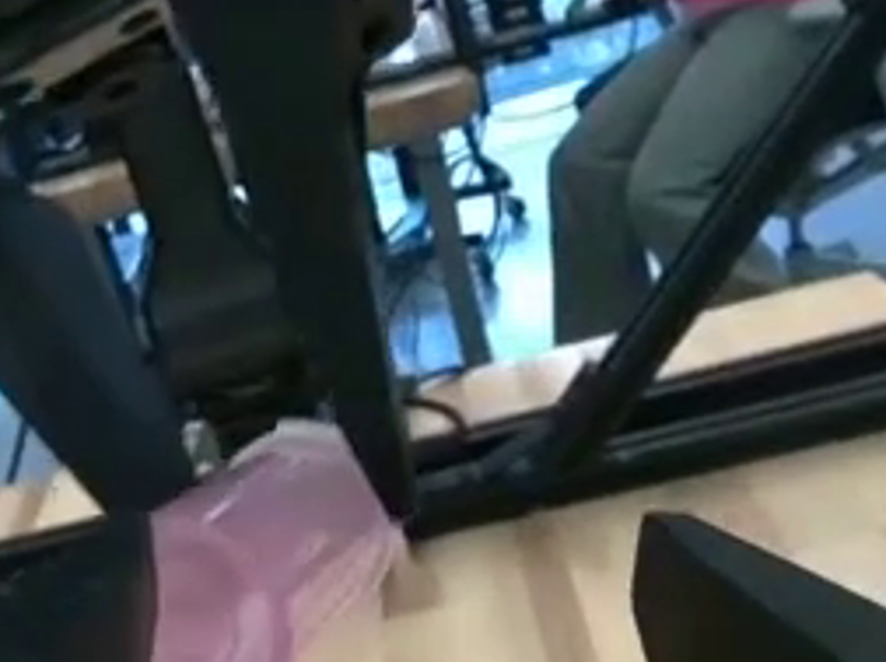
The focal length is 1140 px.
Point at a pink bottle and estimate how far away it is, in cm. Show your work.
Pixel: (281, 537)
Opposite edges: (163, 507), (309, 639)
Apparent span = sqrt((309 - 163)^2 + (639 - 507)^2) = 197 px
Real span ≈ 2.5 cm
Depth = focal length * real span / apparent span = 1140 * 2.5 / 197 = 14.5 cm
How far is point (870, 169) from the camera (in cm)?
201.2
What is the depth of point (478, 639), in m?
0.480
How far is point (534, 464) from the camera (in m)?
0.551
